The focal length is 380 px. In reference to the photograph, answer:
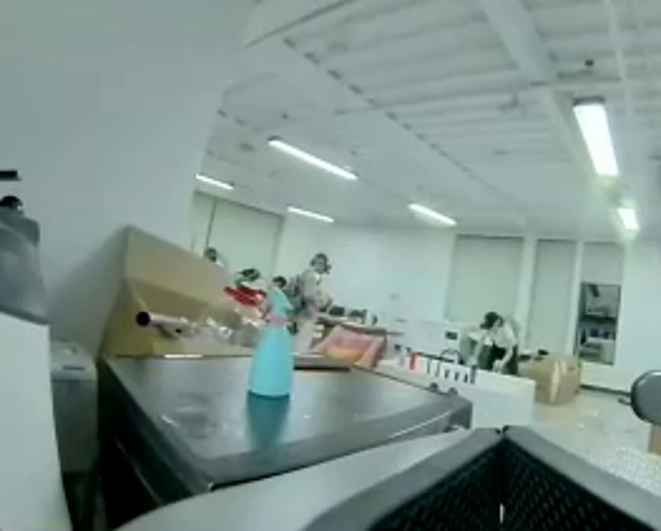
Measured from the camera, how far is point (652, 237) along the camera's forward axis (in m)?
3.731

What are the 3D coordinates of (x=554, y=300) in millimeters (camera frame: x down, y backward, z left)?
(522, -4370, -2846)

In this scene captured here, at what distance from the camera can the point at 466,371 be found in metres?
3.407

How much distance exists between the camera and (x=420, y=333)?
16.512 feet

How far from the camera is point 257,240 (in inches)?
240.95

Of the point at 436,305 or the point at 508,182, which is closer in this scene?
the point at 508,182

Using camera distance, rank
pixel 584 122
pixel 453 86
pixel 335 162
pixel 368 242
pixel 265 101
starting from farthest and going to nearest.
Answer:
pixel 368 242 → pixel 335 162 → pixel 265 101 → pixel 453 86 → pixel 584 122

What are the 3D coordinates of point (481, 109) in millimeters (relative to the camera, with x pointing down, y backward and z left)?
(-1309, -2820, -1164)

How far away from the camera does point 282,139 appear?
4244 millimetres

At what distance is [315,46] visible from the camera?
2699 millimetres

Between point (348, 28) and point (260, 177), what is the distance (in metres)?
3.437

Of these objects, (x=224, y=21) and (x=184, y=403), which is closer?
(x=184, y=403)

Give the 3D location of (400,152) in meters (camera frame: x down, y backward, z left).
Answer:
(-1.285, -4.214, -0.739)

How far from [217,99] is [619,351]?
511.0cm

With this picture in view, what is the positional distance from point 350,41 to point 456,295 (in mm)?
3585

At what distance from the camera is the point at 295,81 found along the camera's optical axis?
3.227 m

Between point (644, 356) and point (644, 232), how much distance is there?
1708 mm

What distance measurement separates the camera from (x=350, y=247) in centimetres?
569.5

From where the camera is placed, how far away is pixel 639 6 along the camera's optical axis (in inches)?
46.76

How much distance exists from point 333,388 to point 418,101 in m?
2.794

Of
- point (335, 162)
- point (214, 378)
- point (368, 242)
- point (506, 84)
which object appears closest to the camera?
point (214, 378)

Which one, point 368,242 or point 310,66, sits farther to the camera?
point 368,242

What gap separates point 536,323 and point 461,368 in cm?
179.1
